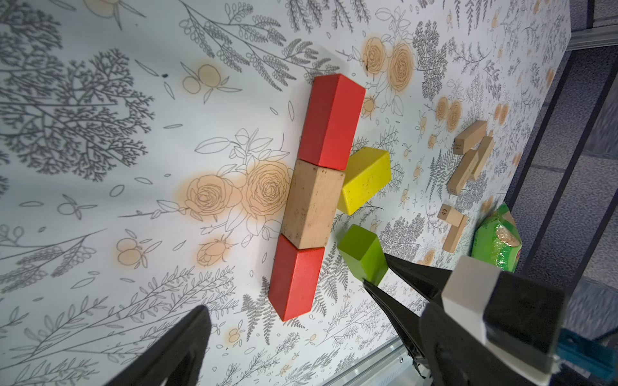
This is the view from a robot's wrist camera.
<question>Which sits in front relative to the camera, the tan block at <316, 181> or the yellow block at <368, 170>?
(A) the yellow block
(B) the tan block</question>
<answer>B</answer>
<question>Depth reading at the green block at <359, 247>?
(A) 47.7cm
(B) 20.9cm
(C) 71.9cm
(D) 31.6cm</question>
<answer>B</answer>
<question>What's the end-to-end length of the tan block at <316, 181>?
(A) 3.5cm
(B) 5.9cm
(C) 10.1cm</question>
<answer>B</answer>
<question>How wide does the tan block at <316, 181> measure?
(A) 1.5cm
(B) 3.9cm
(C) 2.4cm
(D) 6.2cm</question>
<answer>B</answer>
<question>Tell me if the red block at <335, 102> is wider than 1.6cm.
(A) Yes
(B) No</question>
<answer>A</answer>
